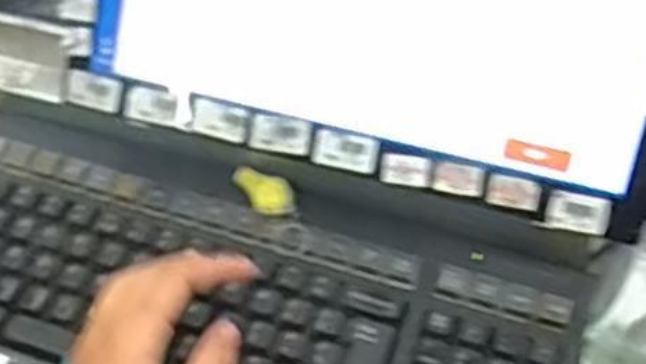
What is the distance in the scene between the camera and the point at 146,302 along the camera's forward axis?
41.8 cm

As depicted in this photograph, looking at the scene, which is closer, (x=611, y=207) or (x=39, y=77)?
(x=611, y=207)

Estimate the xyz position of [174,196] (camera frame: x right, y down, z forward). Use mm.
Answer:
(-89, 9, 562)

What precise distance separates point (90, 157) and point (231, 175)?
92mm

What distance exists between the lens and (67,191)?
566 millimetres

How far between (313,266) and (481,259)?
0.096 m

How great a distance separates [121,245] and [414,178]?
0.572ft

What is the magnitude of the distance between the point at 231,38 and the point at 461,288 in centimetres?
20.2

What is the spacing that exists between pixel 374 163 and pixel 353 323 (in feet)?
0.290

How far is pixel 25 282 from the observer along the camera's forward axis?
0.528m

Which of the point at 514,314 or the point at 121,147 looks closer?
the point at 514,314

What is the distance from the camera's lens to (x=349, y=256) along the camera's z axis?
0.537 m

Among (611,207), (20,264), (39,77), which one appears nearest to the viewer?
(611,207)

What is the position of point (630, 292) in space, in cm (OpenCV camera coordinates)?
(20.2, 7.3, 62.3)

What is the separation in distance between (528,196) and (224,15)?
0.686ft

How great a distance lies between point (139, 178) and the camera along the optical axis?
57.0 centimetres

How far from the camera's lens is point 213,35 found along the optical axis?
0.562 m

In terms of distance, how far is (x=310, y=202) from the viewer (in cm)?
56.0

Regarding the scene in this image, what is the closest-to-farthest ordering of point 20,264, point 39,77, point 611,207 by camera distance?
1. point 611,207
2. point 20,264
3. point 39,77

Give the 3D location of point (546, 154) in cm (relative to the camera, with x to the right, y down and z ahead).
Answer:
(11.8, -1.4, 49.7)

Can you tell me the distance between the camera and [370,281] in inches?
20.83

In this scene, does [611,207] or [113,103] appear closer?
[611,207]

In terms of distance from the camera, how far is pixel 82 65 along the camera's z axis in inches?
21.31
